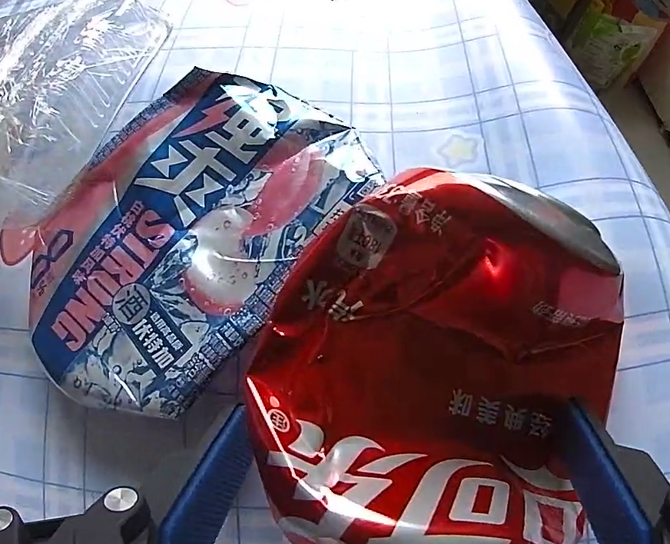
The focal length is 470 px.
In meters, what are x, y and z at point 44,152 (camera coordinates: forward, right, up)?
(0.135, -0.100, 0.040)

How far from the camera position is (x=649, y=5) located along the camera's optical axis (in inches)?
40.92

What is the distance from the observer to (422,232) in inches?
3.69

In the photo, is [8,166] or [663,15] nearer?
[8,166]

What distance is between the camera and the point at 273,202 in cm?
13.8

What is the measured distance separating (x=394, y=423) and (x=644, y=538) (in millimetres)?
55

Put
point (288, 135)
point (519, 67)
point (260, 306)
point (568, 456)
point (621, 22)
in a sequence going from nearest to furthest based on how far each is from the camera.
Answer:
point (568, 456) → point (260, 306) → point (288, 135) → point (519, 67) → point (621, 22)

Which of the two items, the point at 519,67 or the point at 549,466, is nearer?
the point at 549,466

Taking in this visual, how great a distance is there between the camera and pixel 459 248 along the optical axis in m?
0.09

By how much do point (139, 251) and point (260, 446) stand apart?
0.07m

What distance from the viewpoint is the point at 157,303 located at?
129 mm

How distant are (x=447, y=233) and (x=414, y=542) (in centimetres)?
6.0

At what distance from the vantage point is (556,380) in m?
0.09

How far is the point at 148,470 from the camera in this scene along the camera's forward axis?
12.9 cm

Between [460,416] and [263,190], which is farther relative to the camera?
[263,190]

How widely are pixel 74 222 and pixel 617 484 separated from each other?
16.1 cm

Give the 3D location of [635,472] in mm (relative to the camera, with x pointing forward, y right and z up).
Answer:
(70, 56, -38)

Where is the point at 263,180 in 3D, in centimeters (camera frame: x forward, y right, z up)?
(14.3, -2.2, 2.8)

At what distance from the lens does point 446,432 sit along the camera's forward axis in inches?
3.72

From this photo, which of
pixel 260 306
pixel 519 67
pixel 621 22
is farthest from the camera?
pixel 621 22

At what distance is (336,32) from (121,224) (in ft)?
0.45

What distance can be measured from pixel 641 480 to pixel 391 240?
2.73 inches

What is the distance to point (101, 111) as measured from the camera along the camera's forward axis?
14.4 centimetres
